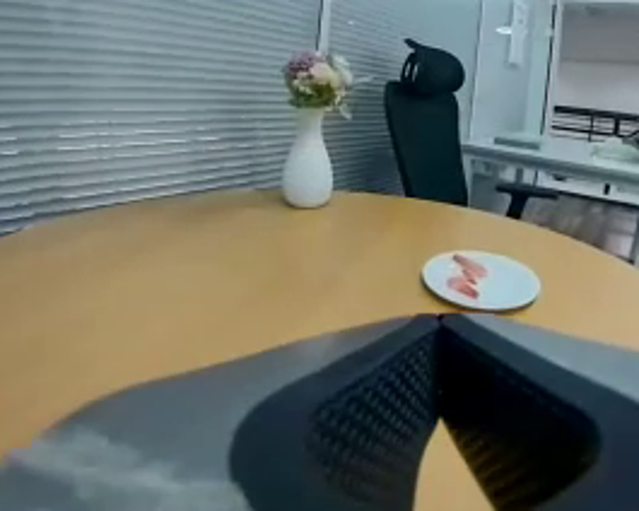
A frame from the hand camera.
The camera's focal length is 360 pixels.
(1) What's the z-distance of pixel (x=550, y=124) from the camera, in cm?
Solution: Close to 301.3 centimeters.
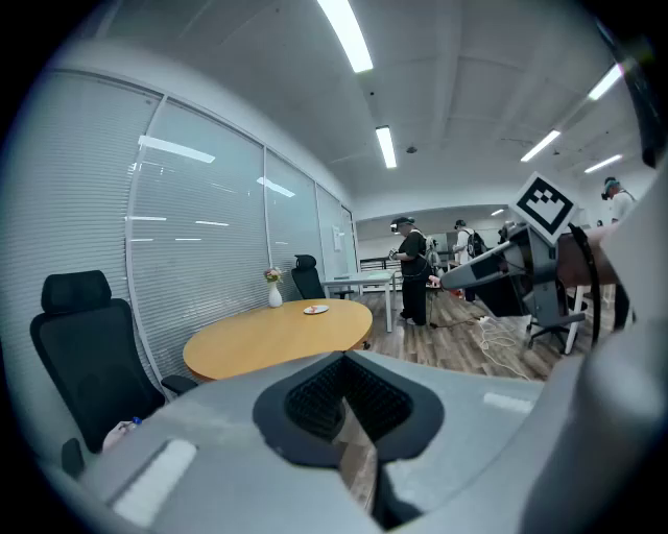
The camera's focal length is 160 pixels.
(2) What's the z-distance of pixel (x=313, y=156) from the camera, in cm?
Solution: Close to 242.2 centimeters.
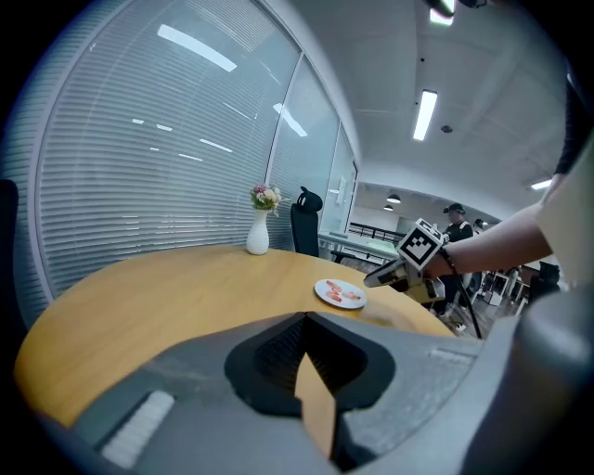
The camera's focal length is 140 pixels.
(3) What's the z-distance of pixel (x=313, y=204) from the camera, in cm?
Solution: Close to 110.3 centimeters.
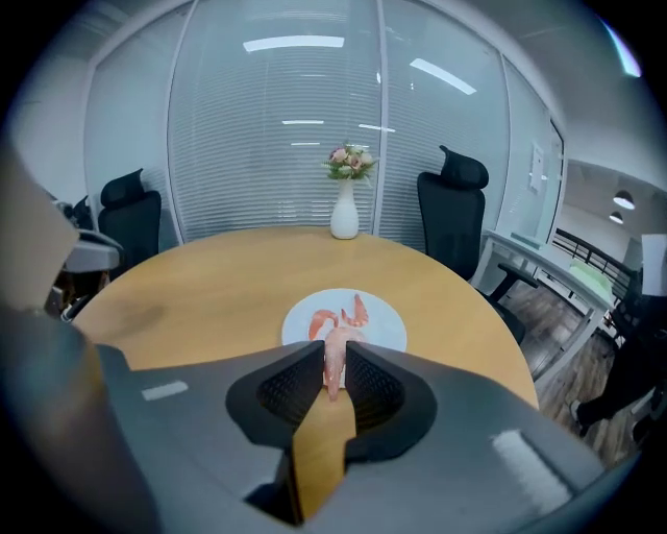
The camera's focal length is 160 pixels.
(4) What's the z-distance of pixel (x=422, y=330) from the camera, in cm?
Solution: Close to 19.2 centimeters.
